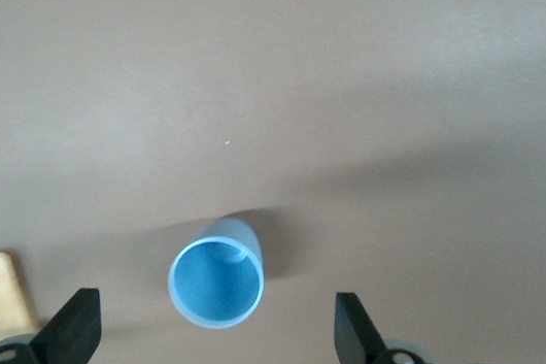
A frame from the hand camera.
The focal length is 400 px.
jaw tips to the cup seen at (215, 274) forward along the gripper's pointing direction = 241 mm
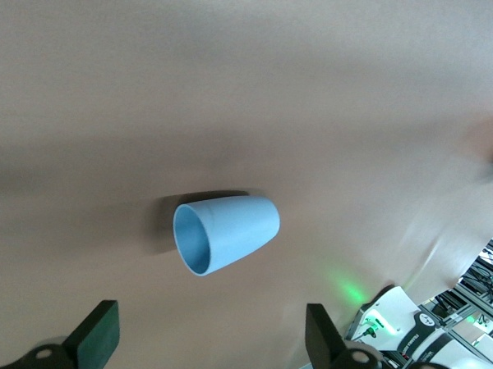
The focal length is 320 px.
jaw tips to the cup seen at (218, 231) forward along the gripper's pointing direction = 147 mm
